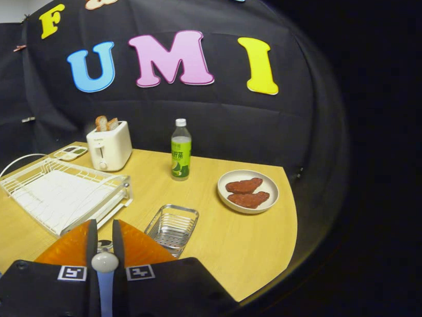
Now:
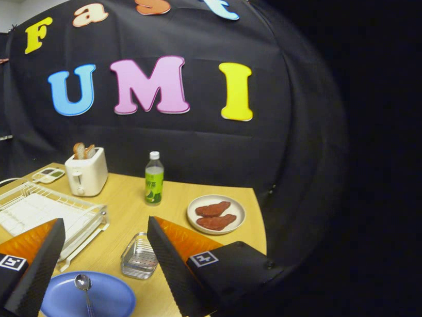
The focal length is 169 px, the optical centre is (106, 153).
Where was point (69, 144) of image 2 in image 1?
[91, 120]
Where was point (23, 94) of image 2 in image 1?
[43, 76]
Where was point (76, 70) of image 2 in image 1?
[95, 48]
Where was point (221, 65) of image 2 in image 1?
[239, 40]
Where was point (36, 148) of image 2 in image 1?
[58, 128]
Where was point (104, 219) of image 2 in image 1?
[127, 194]
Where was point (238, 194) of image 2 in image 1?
[268, 172]
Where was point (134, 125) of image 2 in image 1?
[158, 98]
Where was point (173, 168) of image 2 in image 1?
[200, 142]
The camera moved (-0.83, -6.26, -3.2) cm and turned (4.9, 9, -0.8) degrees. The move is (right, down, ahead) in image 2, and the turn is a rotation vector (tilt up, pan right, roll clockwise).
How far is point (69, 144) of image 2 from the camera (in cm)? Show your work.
In image 1: (91, 120)
Lens distortion: too large to triangulate
Depth by eye ≈ 93.5 cm
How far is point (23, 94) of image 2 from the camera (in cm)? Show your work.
In image 1: (43, 76)
Lens distortion: too large to triangulate
Depth by eye ≈ 97.1 cm
